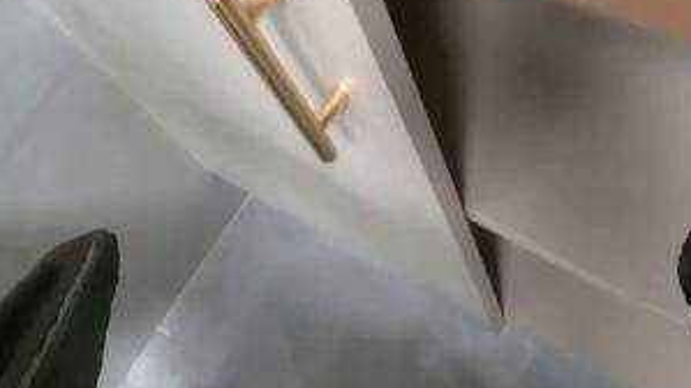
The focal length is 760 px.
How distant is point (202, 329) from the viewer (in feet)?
3.395

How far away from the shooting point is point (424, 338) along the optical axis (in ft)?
3.088

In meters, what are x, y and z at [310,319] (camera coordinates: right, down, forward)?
(-0.048, 0.169, 0.995)

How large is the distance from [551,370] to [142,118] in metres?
0.559

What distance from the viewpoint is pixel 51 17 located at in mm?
714

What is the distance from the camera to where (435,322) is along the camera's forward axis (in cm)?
94.6

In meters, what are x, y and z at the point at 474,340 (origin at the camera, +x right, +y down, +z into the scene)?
(0.159, 0.182, 0.923)

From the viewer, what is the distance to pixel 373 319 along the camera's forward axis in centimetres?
97.0

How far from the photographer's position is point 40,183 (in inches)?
30.99

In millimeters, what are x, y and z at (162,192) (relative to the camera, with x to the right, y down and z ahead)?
(-229, 0, 943)

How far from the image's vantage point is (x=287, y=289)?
1021 millimetres

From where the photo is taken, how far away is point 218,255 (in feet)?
3.511

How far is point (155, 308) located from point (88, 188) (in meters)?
0.250

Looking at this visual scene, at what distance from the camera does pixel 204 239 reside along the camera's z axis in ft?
3.452

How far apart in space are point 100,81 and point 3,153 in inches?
4.90
